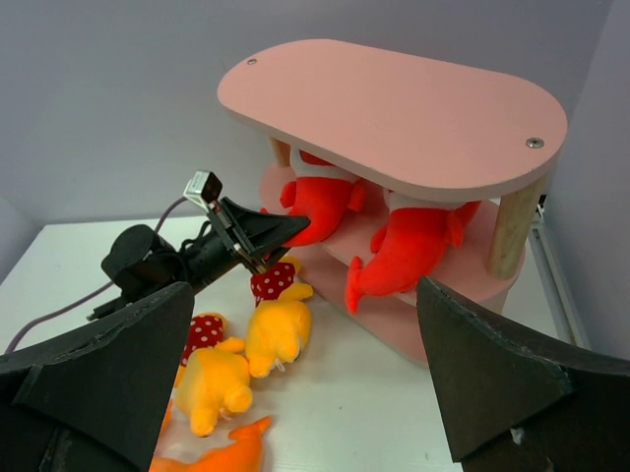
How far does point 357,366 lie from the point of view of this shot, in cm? 58.3cm
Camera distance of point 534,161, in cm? 28.8cm
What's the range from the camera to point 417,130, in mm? 339mm
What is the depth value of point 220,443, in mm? 545mm
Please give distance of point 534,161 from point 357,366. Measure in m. 0.399m
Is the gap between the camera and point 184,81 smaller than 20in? no
